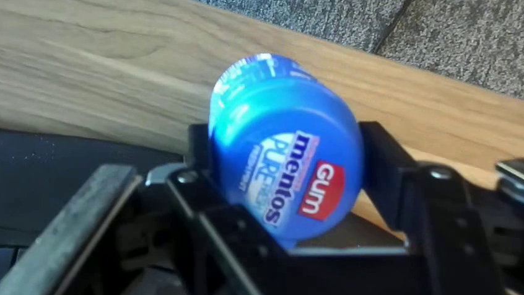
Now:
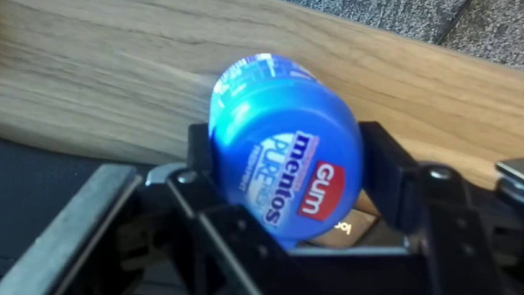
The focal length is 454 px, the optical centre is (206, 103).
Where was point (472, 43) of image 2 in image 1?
[409, 47]
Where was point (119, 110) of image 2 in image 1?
[41, 90]
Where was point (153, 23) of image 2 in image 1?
[71, 14]
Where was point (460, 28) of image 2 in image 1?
[398, 32]
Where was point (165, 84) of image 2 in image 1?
[81, 67]
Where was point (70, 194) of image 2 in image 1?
out of view
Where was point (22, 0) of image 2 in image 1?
out of view
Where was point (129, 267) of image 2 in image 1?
on the gripper
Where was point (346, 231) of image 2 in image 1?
hidden
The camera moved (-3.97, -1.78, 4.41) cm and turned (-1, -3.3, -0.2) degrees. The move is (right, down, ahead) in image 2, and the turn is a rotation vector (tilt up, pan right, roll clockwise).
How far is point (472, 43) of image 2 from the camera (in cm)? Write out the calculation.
Same point in image 1: (409, 47)
Lens distortion: small
Without the rotation = (409, 47) rotated by (1, 3.3, 0.2) degrees = (442, 38)
Parallax in x = 442 − 472 = -30 px
Pixels from centre = 442 − 206 = 236 px
Depth = (focal length × move right − pixels from centre × move ahead) / parallax = (454 × (-3.97) − 236 × 4.41) / (-30) = (-1802.38 − 1040.76) / (-30) = -2843.14 / (-30) = 94.8 cm
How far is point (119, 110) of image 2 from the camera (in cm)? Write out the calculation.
Same point in image 1: (41, 90)
Lens distortion: small
Without the rotation = (41, 90) rotated by (1, 3.3, 0.2) degrees = (70, 82)
Parallax in x = 70 − 119 = -49 px
Pixels from centre = 70 − 206 = -136 px
Depth = (focal length × move right − pixels from centre × move ahead) / parallax = (454 × (-3.97) − (-136) × 4.41) / (-49) = (-1802.38 − (-599.76)) / (-49) = -1202.62 / (-49) = 24.5 cm
